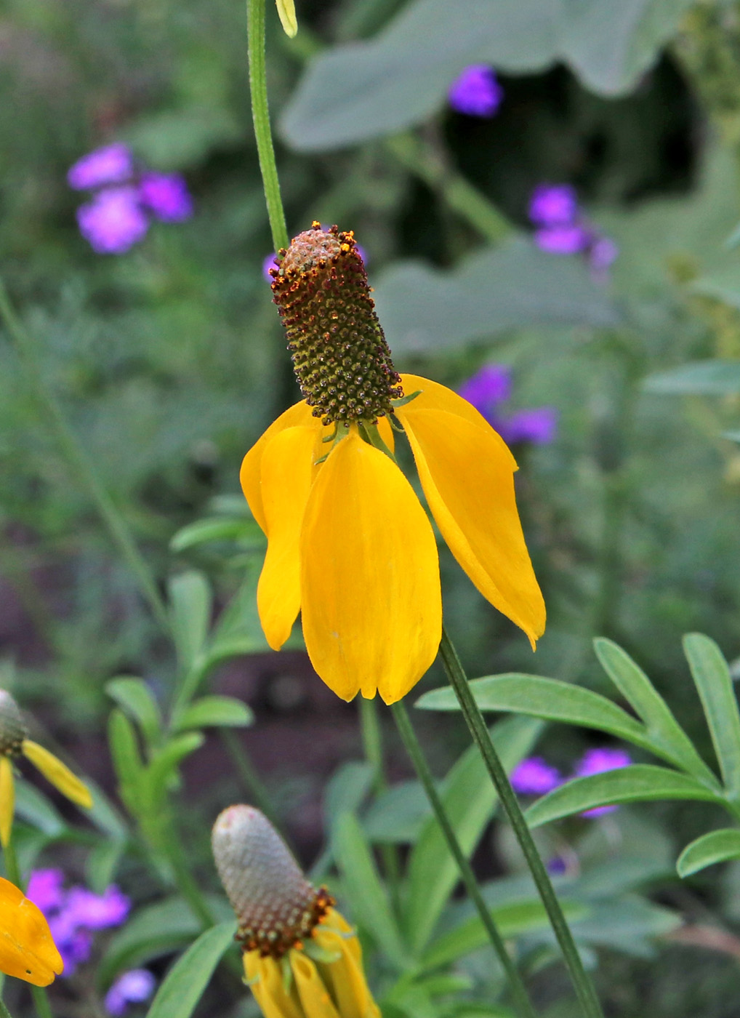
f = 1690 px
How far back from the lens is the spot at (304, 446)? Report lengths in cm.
Looking through the camera, the spot at (304, 446) is about 20.1 centimeters away.

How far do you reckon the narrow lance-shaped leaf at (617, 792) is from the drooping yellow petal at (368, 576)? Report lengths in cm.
Measured in 3D, the distance from the narrow lance-shaped leaf at (617, 792) to the drooping yellow petal at (368, 576) is 5.0 centimeters.

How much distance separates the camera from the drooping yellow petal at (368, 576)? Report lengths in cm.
The drooping yellow petal at (368, 576) appears at a camera distance of 18.8 centimeters.

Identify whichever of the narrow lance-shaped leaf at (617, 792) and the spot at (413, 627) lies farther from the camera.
Out of the narrow lance-shaped leaf at (617, 792) and the spot at (413, 627), the one further from the camera is the narrow lance-shaped leaf at (617, 792).

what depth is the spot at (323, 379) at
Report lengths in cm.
The distance from the camera to the spot at (323, 379) is 19.7 centimeters.

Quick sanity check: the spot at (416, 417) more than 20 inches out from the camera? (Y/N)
N

